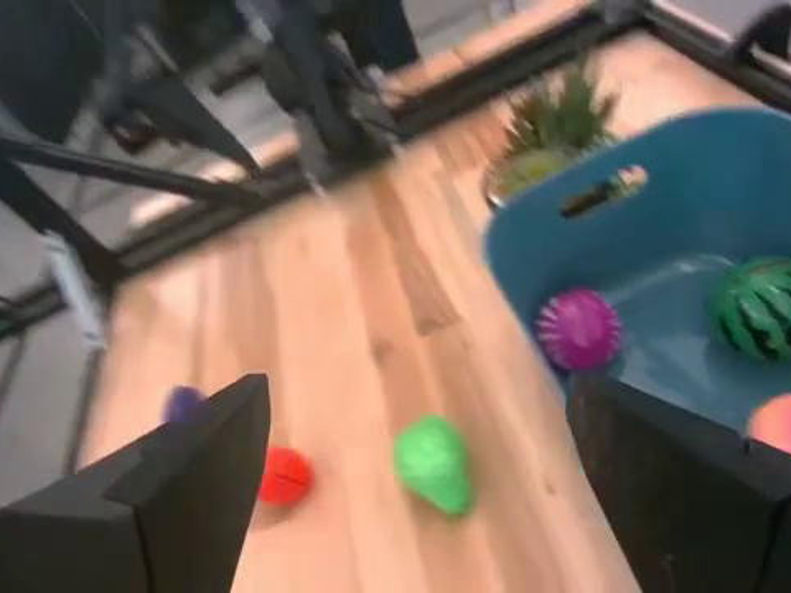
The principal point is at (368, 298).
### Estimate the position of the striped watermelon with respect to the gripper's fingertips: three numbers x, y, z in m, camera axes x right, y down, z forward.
(0.220, -0.015, 0.194)

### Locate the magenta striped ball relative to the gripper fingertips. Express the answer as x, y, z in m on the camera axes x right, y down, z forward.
(0.126, -0.003, 0.243)

